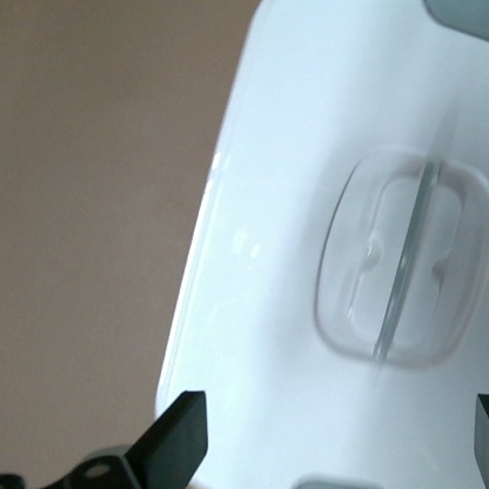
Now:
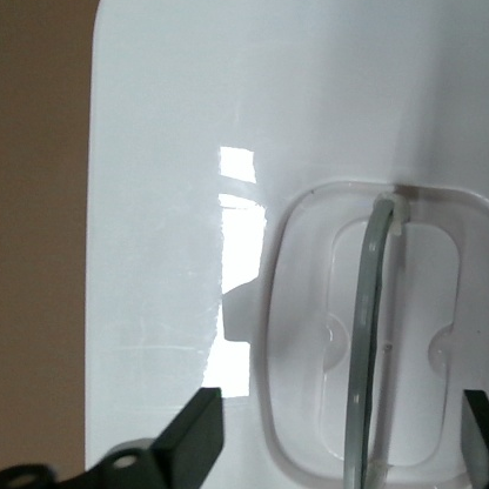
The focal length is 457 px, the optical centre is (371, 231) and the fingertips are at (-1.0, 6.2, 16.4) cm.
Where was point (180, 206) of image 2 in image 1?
[290, 146]
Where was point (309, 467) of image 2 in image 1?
[335, 338]
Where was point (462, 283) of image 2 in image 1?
[460, 230]
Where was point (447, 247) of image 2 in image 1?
[455, 204]
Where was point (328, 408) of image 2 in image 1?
[358, 300]
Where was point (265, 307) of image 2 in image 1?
[330, 220]
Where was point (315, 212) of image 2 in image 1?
[375, 166]
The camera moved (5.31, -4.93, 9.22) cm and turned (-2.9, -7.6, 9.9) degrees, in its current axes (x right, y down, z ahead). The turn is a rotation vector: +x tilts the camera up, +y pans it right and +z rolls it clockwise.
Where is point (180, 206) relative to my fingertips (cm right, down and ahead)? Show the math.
Same point in image 1: (290, 146)
Lens distortion: small
Without the rotation = (290, 146) rotated by (2.9, 7.6, -9.9) degrees = (335, 133)
Disparity in x = 335 - 180 = 155 px
Pixels from centre = 335 - 371 = -36 px
Depth = (focal length * move right - pixels from centre * move ahead) / disparity = (457 * 5.31 - (-36) * 9.22) / 155 = (2426.67 - (-331.92)) / 155 = 2758.59 / 155 = 17.8 cm
Right of the camera = (x - centre x) * depth / focal length = (180 - 371) * 17.8 / 457 = -7.4 cm
Down from the camera = (y - centre y) * depth / focal length = (206 - 231) * 17.8 / 457 = -1.0 cm
From the fingertips = (right, down, depth) - fingertips = (-7.4, -1.0, 17.8) - (-1.0, 6.2, 16.4) = (-6.4, -7.2, 1.4) cm
Between the fingers? no
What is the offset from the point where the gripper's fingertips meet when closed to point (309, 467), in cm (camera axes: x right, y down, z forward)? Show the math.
Same point in image 1: (335, 338)
Lens distortion: small
Without the rotation = (335, 338) rotated by (2.9, 7.6, -9.9) degrees = (412, 313)
Disparity in y = 313 - 467 = -154 px
Pixels from centre = 313 - 231 = 82 px
Depth = (focal length * move down - pixels from centre * move ahead) / disparity = (457 * (-4.93) - 82 * 9.22) / (-154) = (-2253.01 - 756.04) / (-154) = -3009.05 / (-154) = 19.5 cm
Right of the camera = (x - centre x) * depth / focal length = (309 - 371) * 19.5 / 457 = -2.6 cm
Down from the camera = (y - centre y) * depth / focal length = (467 - 231) * 19.5 / 457 = 10.1 cm
From the fingertips = (right, down, depth) - fingertips = (-2.6, 10.1, 19.5) - (-1.0, 6.2, 16.4) = (-1.6, 3.9, 3.1) cm
Between the fingers? no
